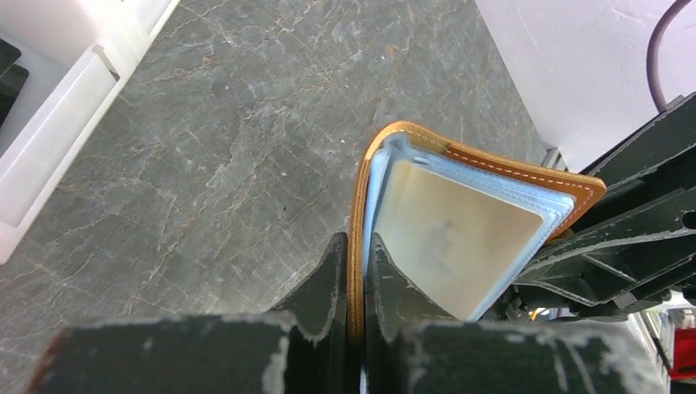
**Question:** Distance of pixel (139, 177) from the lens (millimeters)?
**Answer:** Its depth is about 243 millimeters.

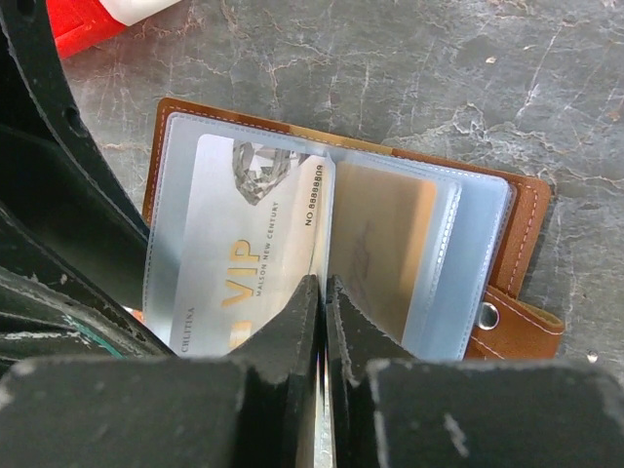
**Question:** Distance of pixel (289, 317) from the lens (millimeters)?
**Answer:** Its depth is about 103 millimeters.

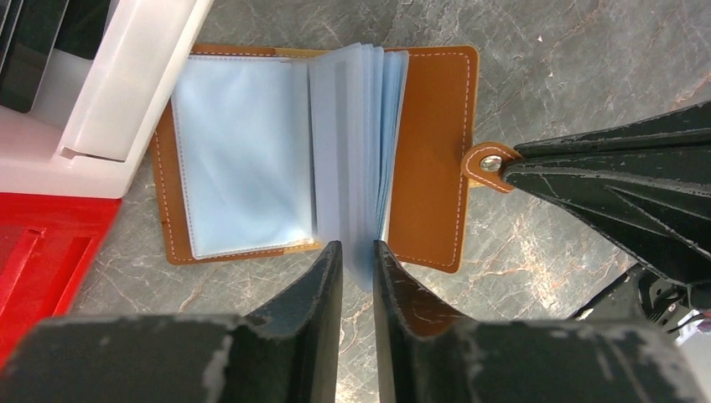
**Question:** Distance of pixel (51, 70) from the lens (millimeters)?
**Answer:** Its depth is about 147 millimeters.

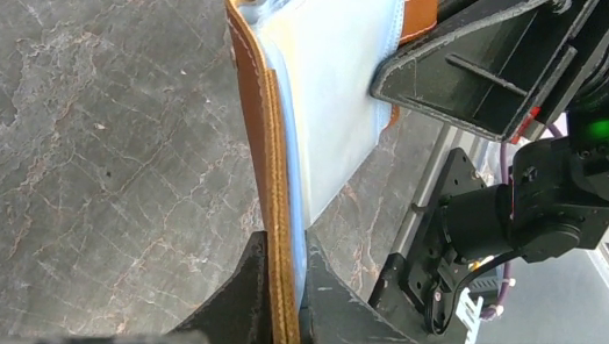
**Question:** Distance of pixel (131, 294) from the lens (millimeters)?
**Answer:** Its depth is about 260 millimeters.

